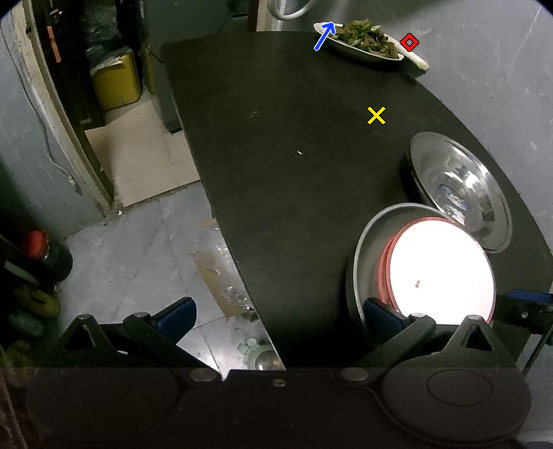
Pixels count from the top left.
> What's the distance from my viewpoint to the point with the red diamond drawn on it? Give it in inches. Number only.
15.2
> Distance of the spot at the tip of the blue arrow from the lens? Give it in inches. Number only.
17.1
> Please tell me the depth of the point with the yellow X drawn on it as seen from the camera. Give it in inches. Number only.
12.2
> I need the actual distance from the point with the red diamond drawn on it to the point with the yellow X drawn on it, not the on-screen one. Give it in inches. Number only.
12.0
